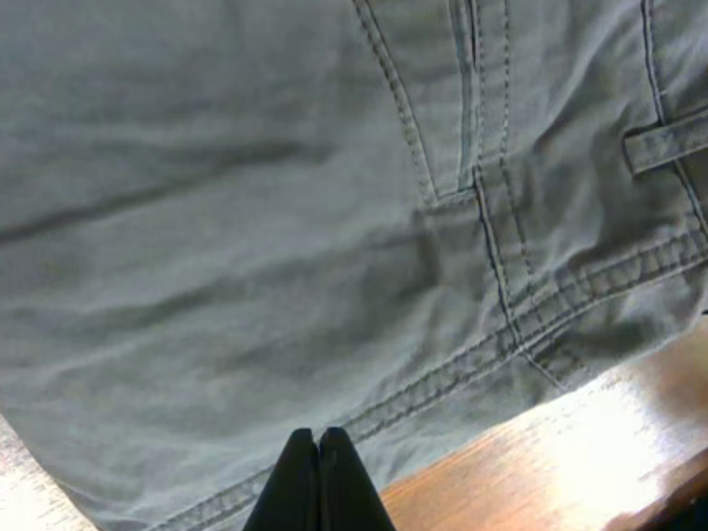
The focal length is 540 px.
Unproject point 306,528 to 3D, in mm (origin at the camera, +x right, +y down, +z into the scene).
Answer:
(-6, 31, 62)

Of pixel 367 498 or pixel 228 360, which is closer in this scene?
pixel 367 498

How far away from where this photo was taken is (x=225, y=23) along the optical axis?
0.146m

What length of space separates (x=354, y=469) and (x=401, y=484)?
0.605 feet

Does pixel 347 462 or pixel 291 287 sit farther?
pixel 291 287

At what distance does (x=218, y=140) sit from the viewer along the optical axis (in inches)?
6.18

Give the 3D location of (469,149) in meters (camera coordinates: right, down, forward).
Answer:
(0.039, -0.040, 0.184)

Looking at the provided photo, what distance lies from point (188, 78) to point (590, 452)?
0.263 meters

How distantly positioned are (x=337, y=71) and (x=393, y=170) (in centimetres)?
3.7

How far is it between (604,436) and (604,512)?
0.061 meters

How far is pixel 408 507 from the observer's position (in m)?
0.254

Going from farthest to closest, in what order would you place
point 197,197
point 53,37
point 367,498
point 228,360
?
1. point 228,360
2. point 197,197
3. point 53,37
4. point 367,498

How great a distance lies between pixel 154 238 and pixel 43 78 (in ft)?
0.168

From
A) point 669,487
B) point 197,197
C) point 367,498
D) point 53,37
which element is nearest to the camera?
point 367,498

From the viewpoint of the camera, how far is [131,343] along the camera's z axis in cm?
16.6

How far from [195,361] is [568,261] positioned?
5.59 inches

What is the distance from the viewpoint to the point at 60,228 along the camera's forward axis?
0.146 metres

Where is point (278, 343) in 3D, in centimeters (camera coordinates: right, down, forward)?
(-2.7, 2.7, 18.5)

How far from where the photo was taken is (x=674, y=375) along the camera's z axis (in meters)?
0.279

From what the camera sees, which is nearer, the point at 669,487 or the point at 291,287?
the point at 291,287

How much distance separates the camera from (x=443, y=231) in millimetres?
194

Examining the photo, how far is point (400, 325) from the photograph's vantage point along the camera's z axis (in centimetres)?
19.6

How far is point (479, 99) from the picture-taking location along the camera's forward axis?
0.177 m
